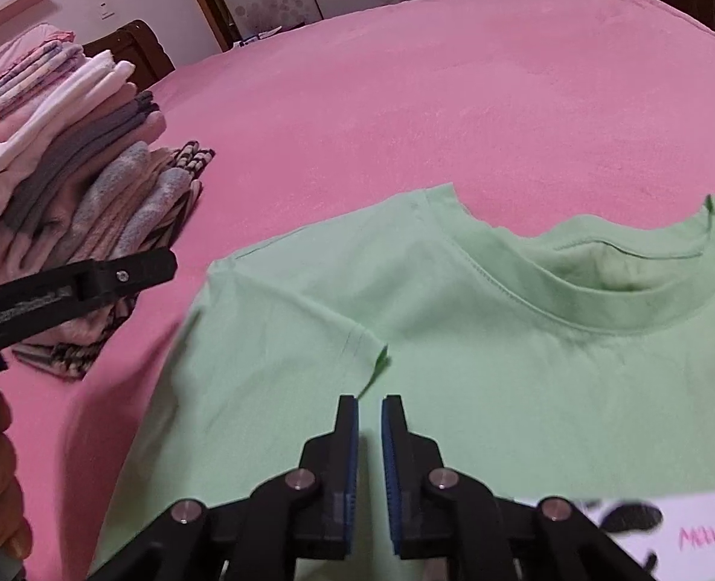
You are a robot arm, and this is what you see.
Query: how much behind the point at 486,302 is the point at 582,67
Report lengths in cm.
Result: 14.1
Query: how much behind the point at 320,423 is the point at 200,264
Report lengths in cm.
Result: 12.1
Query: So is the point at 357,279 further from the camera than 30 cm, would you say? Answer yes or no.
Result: no
